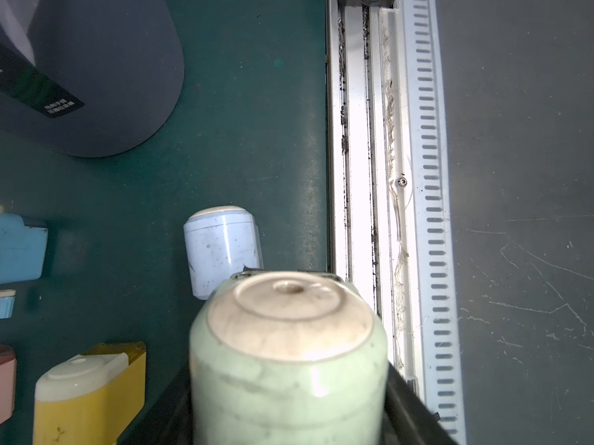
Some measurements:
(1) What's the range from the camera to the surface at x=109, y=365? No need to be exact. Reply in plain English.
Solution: From where the picture was taken, the surface at x=109, y=365 is about 205mm away.
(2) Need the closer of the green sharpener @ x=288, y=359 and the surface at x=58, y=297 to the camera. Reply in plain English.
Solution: Looking at the green sharpener @ x=288, y=359 and the surface at x=58, y=297, what sits nearer the lens is the green sharpener @ x=288, y=359.
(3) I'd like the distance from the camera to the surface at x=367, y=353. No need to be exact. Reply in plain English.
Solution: The distance between the camera and the surface at x=367, y=353 comes out to 65mm.
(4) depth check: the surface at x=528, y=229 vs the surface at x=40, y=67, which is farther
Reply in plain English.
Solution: Seen from the camera, of the surface at x=528, y=229 and the surface at x=40, y=67 the further one is the surface at x=528, y=229.
